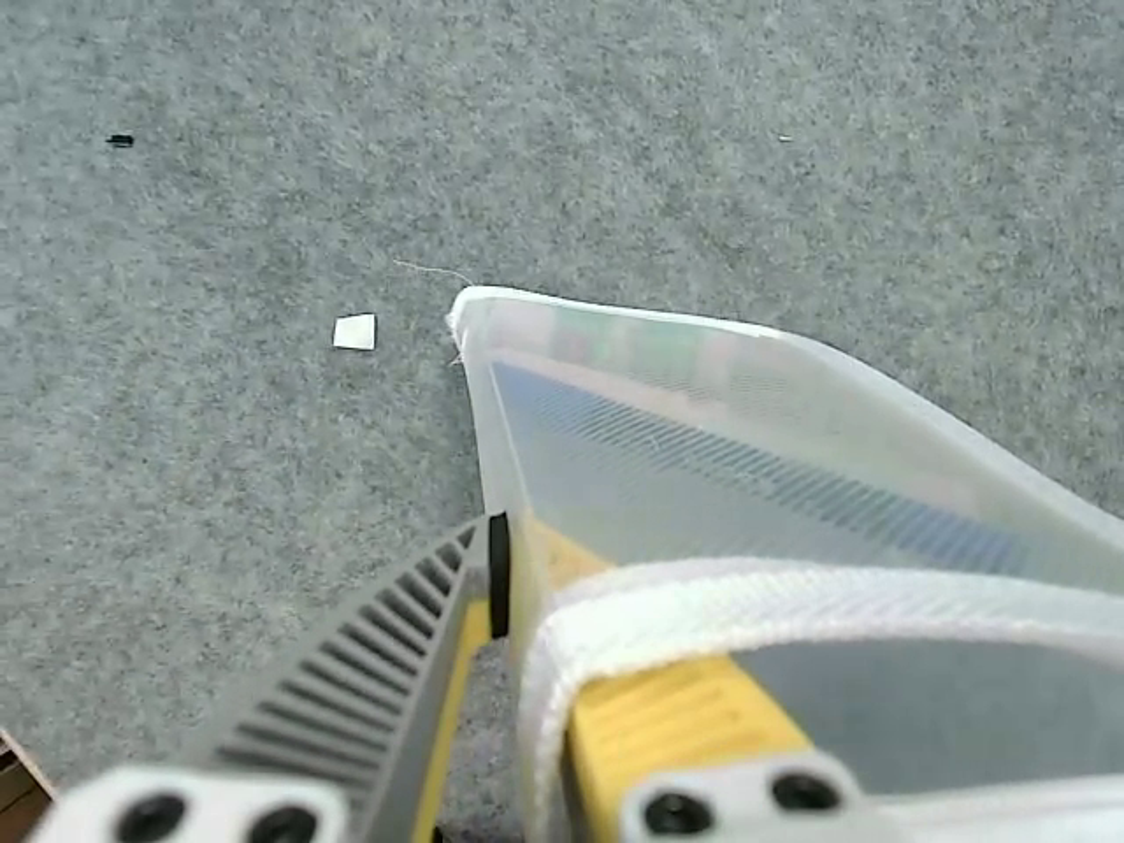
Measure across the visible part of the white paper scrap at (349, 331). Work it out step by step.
True size: about 1.5 cm
Edge pixels: (332, 331), (376, 331)
Size in pixels = 376 - 332 = 44 px
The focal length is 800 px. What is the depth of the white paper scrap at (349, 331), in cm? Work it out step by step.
Distance = focal length * true size / size in pixels = 800 * 1.5 / 44 = 27.3 cm
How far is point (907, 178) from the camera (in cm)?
31.6
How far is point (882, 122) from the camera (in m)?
0.317
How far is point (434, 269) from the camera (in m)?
0.293
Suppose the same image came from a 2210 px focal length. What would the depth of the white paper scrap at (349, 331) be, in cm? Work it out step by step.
Distance = focal length * true size / size in pixels = 2210 * 1.5 / 44 = 75.3 cm
